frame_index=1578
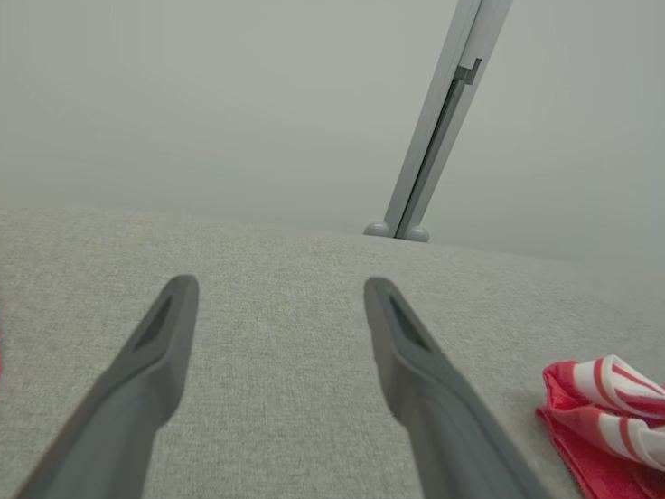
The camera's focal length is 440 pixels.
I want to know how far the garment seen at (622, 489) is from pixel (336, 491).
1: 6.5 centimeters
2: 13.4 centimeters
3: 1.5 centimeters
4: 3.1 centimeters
2
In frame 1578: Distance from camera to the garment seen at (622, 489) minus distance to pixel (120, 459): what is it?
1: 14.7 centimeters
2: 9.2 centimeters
1
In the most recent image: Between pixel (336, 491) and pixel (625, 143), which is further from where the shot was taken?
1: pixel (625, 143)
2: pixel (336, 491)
1
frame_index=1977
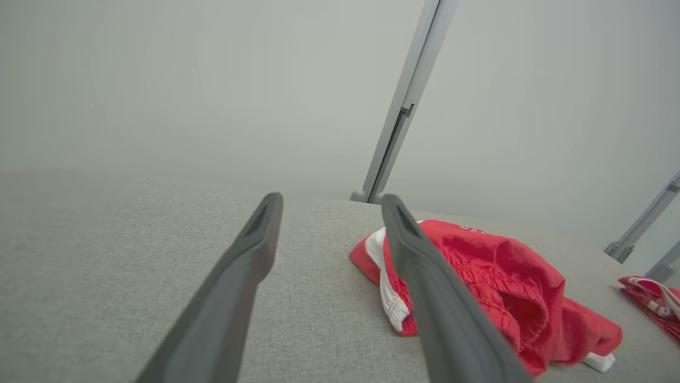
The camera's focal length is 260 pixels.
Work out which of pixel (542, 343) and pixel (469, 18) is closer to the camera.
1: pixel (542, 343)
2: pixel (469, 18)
1
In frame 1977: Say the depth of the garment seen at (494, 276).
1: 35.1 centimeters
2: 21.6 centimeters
2
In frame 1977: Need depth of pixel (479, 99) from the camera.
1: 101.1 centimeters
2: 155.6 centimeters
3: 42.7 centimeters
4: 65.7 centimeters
4
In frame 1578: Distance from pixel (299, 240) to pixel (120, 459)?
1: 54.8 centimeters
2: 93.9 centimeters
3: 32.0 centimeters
3
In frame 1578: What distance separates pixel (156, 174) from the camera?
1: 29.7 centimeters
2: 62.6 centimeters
2
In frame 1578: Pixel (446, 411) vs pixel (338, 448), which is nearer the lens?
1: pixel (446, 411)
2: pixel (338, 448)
1
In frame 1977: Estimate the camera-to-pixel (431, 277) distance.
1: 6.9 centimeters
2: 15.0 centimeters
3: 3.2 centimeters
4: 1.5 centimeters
1
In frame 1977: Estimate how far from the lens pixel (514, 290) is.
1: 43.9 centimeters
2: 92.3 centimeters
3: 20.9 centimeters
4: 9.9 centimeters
3
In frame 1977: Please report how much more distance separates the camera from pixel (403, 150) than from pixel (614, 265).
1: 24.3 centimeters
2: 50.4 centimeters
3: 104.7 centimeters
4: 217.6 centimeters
1
